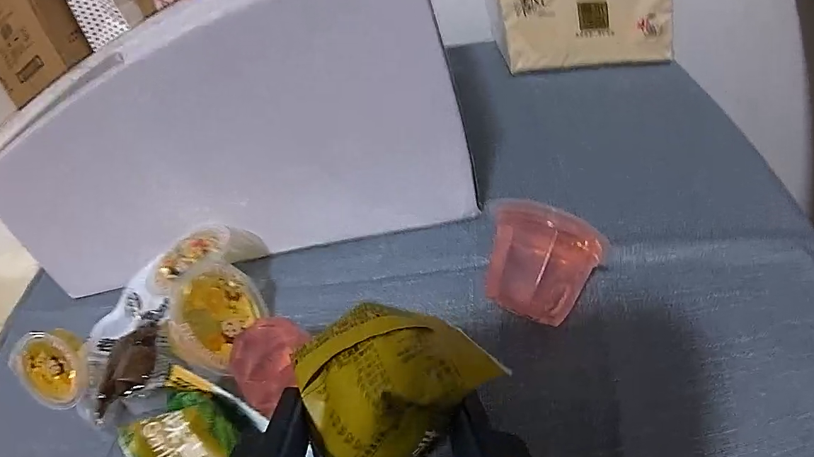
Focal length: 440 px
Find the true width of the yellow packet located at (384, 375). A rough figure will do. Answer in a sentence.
The yellow packet located at (384, 375) is roughly 5 centimeters across.
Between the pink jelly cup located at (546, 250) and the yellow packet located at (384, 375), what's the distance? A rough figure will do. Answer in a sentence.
The distance separating the pink jelly cup located at (546, 250) and the yellow packet located at (384, 375) is roughly 7 centimeters.
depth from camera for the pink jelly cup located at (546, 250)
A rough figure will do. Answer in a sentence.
The distance from the camera to the pink jelly cup located at (546, 250) is 13 centimeters.
